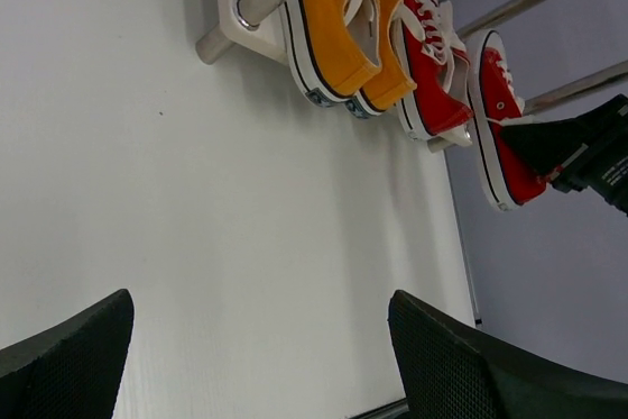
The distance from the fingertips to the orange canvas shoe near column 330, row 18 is 33 centimeters.
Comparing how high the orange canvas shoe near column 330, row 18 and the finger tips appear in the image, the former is higher.
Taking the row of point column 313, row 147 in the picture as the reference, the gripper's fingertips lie below it.
